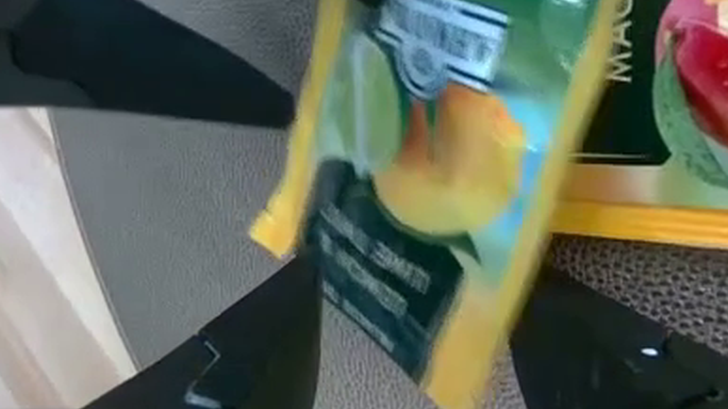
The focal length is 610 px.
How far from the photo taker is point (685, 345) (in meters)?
0.072

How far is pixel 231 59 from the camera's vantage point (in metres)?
0.125

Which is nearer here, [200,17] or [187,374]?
[187,374]

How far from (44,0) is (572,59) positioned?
0.090 m

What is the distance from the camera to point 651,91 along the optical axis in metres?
0.086

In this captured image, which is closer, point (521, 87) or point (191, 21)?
point (521, 87)

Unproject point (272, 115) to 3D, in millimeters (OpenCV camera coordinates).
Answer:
(-18, -18, 121)

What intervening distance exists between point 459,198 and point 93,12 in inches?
2.97

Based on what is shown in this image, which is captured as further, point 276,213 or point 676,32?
point 276,213

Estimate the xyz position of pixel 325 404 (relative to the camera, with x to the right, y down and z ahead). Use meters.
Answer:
(-0.009, 0.045, 0.141)

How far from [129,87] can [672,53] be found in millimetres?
88

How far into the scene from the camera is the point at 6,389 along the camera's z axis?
0.257 m

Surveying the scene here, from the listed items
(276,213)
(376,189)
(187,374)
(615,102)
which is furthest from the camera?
(276,213)

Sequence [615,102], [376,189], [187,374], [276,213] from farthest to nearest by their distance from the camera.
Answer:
[276,213], [376,189], [615,102], [187,374]

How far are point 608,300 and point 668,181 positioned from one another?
0.019 meters

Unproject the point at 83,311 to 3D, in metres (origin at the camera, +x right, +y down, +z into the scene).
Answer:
(-0.093, 0.036, 0.204)

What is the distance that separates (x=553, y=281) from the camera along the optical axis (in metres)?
0.093

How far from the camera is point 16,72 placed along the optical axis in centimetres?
9.9

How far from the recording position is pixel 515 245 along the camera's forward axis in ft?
0.307

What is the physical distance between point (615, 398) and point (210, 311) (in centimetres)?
11.4

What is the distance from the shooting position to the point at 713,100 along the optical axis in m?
0.082

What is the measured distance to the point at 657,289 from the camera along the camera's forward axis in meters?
0.092
